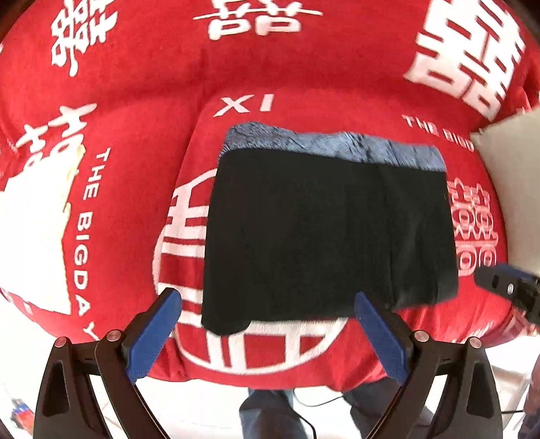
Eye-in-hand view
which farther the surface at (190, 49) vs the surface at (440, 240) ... the surface at (190, 49)
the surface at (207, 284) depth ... 18.1 cm
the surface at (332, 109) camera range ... 32.8 cm
